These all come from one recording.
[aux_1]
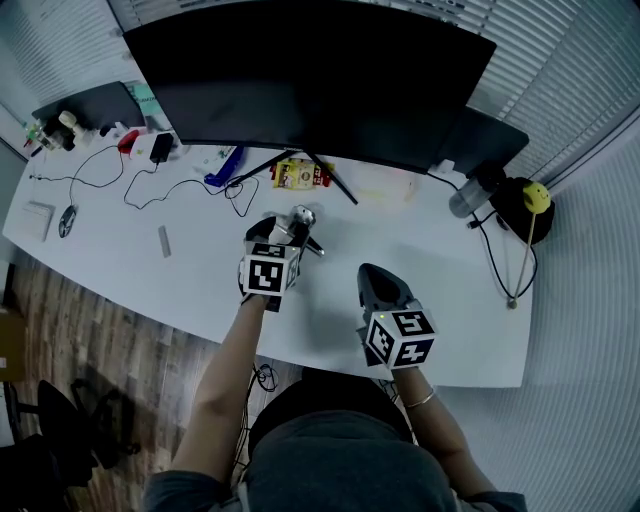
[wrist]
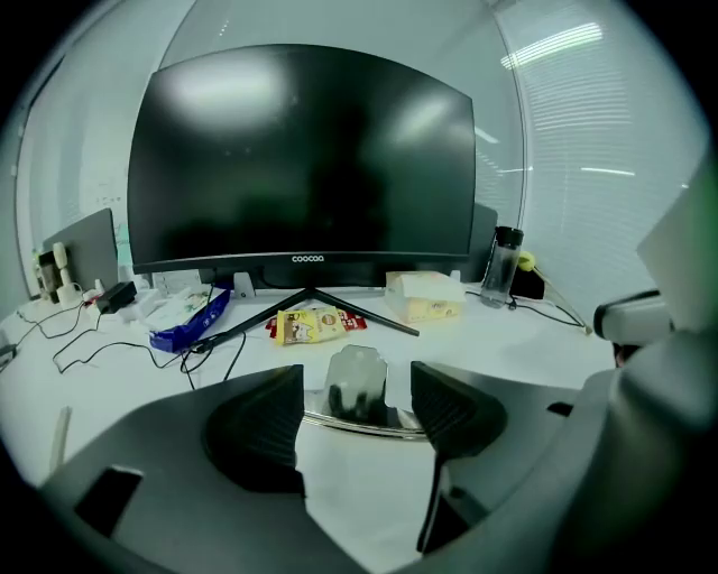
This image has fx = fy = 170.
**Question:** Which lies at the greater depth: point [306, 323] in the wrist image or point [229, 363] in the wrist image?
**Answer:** point [306, 323] in the wrist image

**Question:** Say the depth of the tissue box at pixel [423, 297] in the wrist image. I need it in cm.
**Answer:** approx. 26.7 cm

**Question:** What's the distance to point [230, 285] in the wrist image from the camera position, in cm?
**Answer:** approx. 30.6 cm

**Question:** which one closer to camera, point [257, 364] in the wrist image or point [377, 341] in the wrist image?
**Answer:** point [257, 364] in the wrist image

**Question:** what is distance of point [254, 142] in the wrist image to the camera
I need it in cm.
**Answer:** approx. 15.7 cm

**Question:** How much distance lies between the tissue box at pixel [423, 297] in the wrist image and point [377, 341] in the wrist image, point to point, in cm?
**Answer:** approx. 10.3 cm

